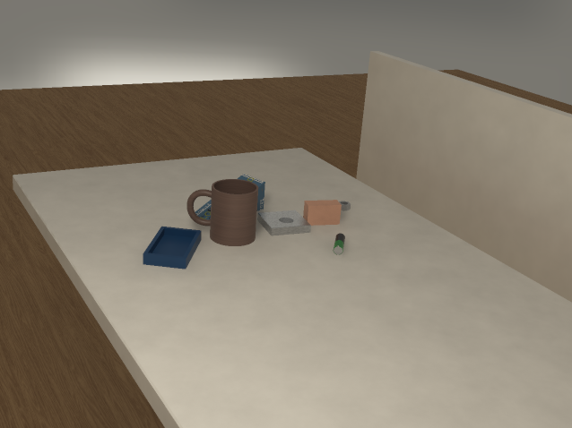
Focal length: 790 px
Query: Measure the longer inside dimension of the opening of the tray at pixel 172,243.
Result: 9 cm.
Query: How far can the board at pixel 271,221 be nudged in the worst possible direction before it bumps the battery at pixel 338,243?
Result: 5 cm.
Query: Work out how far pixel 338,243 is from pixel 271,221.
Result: 12 cm.
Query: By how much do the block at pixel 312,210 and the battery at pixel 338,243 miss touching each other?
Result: 6 cm.
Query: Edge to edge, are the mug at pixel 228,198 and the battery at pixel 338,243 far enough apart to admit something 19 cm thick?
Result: No.
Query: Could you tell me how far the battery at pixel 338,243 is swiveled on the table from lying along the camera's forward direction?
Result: 6 deg.
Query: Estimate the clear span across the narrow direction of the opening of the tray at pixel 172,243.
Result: 5 cm.
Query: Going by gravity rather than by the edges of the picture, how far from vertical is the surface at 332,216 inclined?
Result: 0 deg.
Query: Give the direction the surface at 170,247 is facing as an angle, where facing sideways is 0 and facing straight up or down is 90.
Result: 90 deg.
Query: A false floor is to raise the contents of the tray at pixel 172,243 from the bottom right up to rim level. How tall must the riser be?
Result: 1 cm.
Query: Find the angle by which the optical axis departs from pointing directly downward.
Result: 68 deg.
